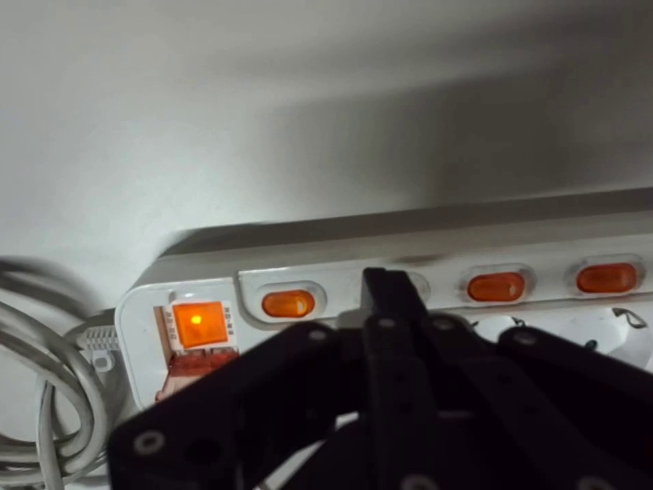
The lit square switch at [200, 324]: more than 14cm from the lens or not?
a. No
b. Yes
b. Yes
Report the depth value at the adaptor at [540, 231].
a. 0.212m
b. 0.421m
a. 0.212m
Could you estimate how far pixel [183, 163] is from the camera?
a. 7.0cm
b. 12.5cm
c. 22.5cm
c. 22.5cm
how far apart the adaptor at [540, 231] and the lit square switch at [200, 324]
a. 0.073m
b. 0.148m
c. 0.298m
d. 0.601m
b. 0.148m
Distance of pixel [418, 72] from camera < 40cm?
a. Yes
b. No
a. Yes
